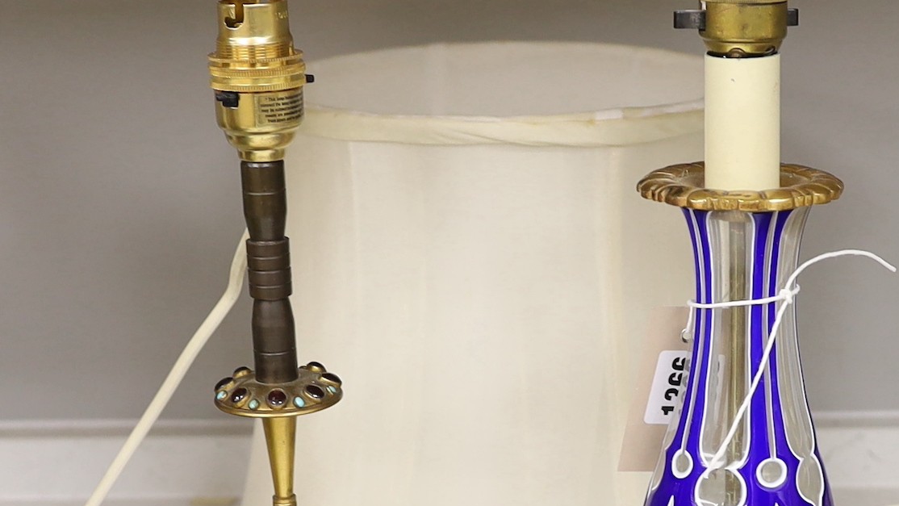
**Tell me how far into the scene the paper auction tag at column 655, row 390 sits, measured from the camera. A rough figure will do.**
around 100cm

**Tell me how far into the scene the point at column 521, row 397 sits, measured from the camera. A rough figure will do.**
around 109cm

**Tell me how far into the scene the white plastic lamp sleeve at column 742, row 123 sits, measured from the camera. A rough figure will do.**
around 92cm

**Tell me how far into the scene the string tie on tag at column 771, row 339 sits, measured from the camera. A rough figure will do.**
around 94cm

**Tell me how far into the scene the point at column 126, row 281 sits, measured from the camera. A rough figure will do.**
around 143cm

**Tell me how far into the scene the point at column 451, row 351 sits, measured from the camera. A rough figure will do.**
around 109cm

